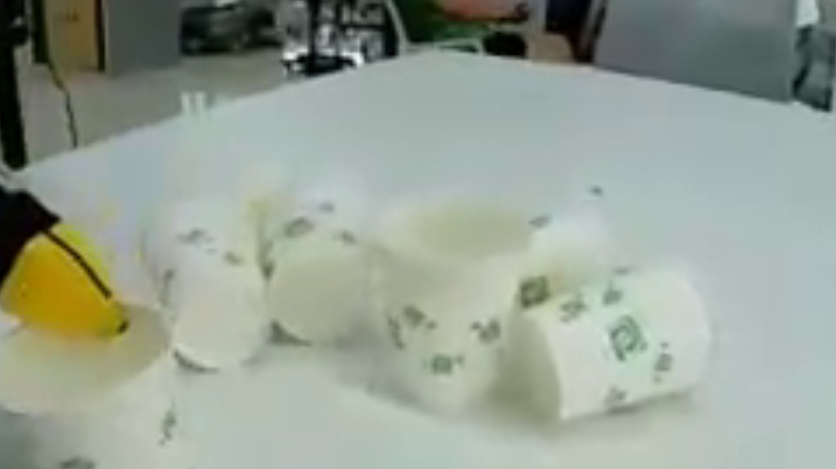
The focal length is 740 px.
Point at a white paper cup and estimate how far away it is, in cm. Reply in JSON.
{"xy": [449, 260], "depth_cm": 31.3}
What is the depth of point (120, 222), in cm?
54.0
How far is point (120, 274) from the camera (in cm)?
45.9
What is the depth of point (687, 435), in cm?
32.7
